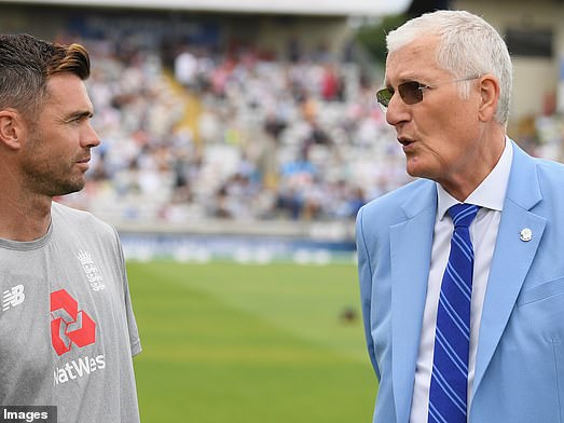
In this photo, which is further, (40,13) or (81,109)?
(40,13)

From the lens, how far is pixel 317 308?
613 inches

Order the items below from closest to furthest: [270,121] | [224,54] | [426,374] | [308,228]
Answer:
[426,374] → [308,228] → [270,121] → [224,54]

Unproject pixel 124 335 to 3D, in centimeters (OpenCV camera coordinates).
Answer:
(-48, 37, 320)

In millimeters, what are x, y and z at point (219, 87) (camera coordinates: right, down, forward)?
(-1792, -3538, 30280)

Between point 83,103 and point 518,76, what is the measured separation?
99.5 ft

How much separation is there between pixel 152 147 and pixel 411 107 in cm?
2338

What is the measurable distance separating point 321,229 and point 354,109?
734 centimetres

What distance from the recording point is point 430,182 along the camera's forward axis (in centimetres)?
329

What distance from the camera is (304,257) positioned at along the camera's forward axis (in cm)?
2247

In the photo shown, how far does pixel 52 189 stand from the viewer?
3025 millimetres

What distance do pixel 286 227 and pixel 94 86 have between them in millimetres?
8624

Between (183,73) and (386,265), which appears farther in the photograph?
(183,73)

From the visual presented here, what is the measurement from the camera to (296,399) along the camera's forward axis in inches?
404

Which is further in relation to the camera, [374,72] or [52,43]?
[374,72]

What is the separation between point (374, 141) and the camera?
2750 centimetres

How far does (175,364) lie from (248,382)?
1.16 m

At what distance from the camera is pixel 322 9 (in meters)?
34.3

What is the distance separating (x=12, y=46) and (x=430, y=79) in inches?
46.9

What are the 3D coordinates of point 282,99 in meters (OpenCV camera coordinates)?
(0.00, -3.14, 29.70)

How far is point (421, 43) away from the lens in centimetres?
301

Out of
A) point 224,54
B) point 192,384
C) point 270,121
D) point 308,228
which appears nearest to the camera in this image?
point 192,384

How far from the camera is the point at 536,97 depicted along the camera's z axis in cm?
3193
